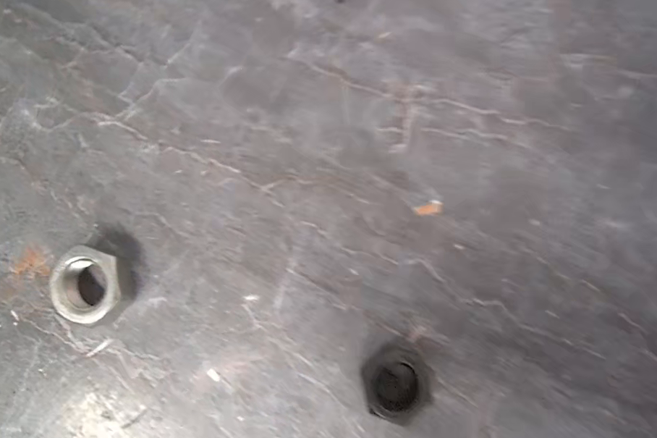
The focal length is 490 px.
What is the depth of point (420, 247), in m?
0.163
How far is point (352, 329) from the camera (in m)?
0.164
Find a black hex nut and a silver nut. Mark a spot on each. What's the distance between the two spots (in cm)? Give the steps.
Black hex nut: pixel (396, 376), depth ≈ 15.7 cm
Silver nut: pixel (92, 291), depth ≈ 17.2 cm
Gap in the image plane ≈ 10.8 cm
Depth gap = 17.2 − 15.7 = 1.5 cm
Straight-line distance = √(gap in the image plane² + depth gap²) = √(10.8² + 1.5²) = 10.9 cm
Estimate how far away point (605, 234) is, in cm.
15.8
